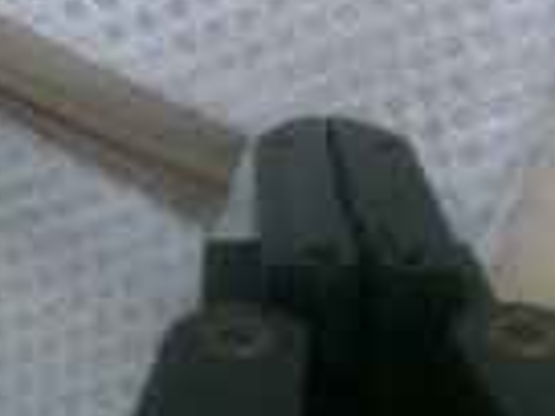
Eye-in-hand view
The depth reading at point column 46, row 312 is 11.5 centimeters.
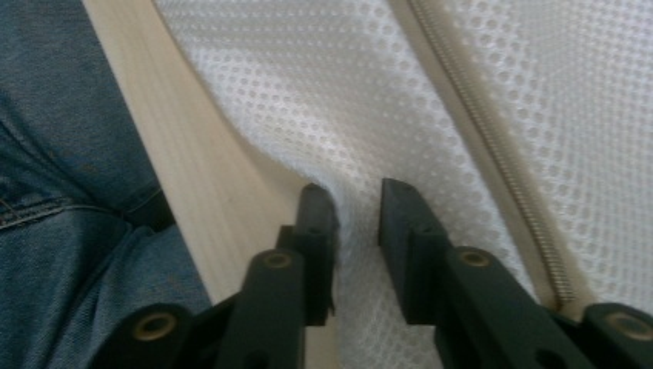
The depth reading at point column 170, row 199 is 10.8 centimeters.
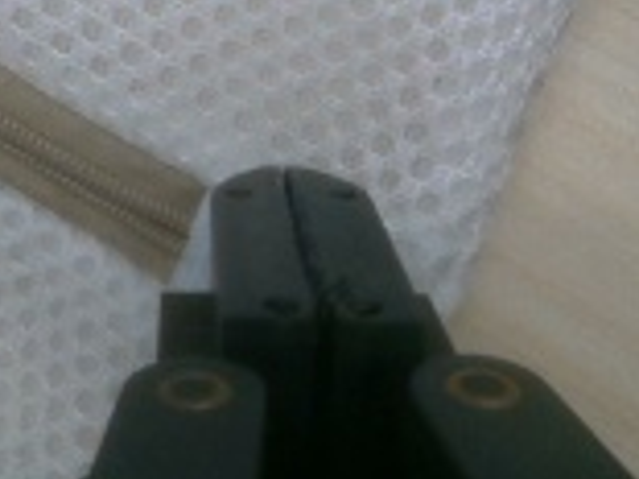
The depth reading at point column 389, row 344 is 7.4 centimeters.
